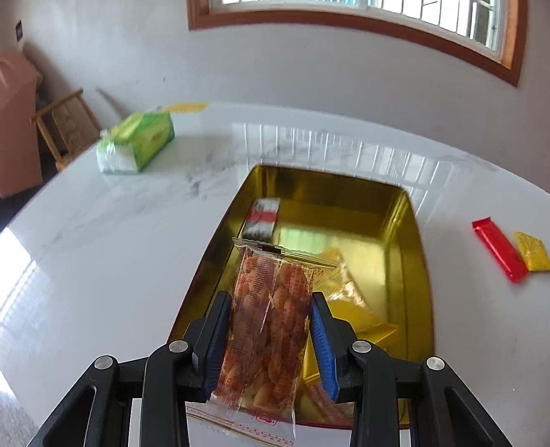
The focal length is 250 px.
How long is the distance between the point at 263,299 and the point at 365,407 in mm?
66

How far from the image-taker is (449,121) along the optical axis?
34.73 inches

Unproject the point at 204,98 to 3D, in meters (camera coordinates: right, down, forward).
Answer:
(-0.345, -0.626, 1.124)

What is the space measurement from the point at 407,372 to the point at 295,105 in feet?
3.786

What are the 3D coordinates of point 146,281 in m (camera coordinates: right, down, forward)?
(-0.128, 0.058, 0.225)

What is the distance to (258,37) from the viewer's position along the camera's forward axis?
86.9cm

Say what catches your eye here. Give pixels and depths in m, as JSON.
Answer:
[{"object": "red-and-white packet", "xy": [263, 218], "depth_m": 0.229}, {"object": "yellow packet", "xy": [354, 303], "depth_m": 0.162}, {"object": "gold tin box", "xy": [411, 241], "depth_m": 0.217}, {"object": "green tissue pack", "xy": [139, 143], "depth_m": 0.355}]

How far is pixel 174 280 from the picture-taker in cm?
22.8

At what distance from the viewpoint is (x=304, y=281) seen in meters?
0.112

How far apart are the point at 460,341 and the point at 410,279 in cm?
8.6

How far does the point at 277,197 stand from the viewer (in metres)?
0.299

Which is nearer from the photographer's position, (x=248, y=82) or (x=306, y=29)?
(x=306, y=29)

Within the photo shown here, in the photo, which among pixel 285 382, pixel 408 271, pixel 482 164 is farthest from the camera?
pixel 482 164

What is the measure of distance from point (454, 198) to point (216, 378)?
0.410 metres

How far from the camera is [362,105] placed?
0.976 meters

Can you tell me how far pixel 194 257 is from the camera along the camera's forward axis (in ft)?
0.819

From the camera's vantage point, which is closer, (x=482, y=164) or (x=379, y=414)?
(x=379, y=414)

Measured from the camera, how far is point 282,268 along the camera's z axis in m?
0.114
